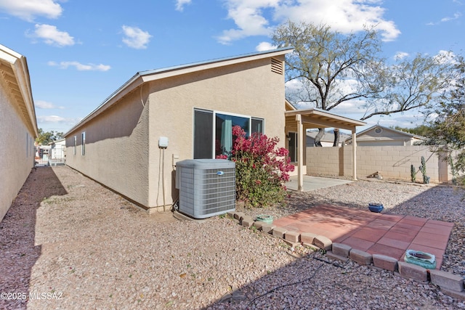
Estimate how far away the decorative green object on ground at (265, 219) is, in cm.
469.7
